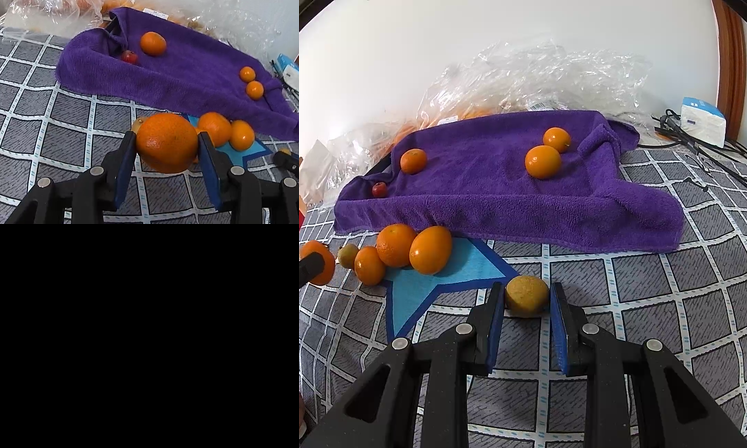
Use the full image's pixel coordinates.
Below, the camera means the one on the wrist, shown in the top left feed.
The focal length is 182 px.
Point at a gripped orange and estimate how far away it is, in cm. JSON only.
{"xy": [167, 142], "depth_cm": 10.1}
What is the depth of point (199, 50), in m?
0.369
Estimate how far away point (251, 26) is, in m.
0.439
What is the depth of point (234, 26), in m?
0.438
